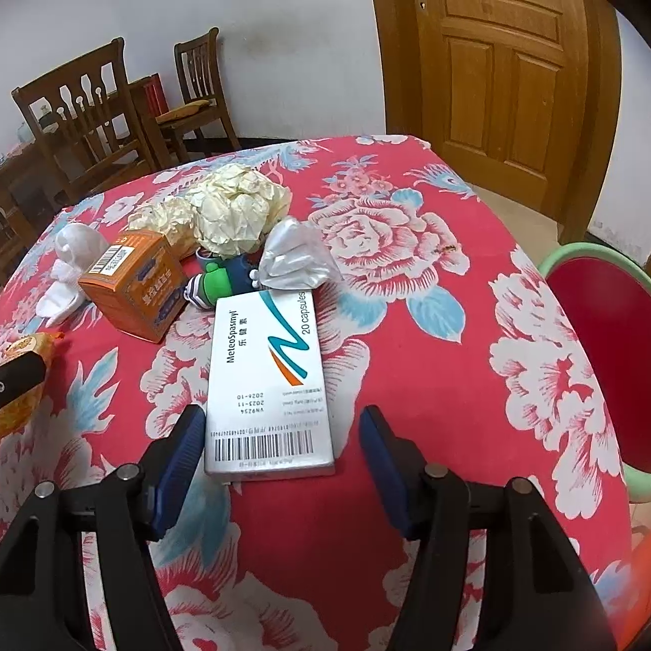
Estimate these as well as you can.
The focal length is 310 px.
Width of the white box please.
0.048 m

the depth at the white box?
0.121 m

